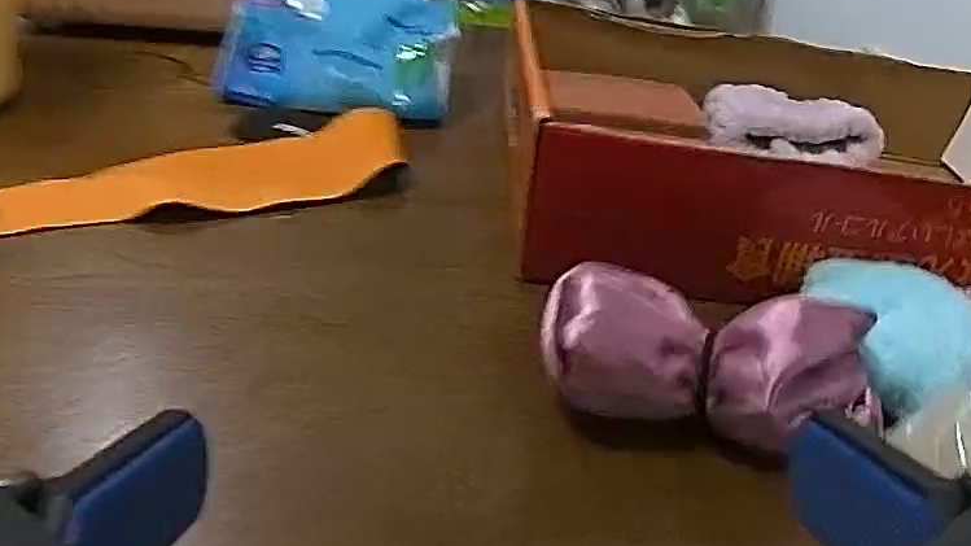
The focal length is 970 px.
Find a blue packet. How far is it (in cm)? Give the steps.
Pixel: (310, 39)
Opposite edges: (227, 33), (451, 57)
Apparent span = √((451 - 227)² + (57 - 33)²) = 225 px
Actual span ≈ 12.8 cm
Depth = focal length × actual span / apparent span = 970 × 12.8 / 225 = 55.2 cm
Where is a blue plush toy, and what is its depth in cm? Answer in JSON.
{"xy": [930, 344], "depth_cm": 33.0}
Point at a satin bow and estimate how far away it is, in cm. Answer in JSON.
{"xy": [626, 349], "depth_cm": 29.2}
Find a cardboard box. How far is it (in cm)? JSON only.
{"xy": [713, 221], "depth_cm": 38.9}
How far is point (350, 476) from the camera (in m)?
0.274
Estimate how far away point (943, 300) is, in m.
0.350
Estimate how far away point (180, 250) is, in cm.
37.8
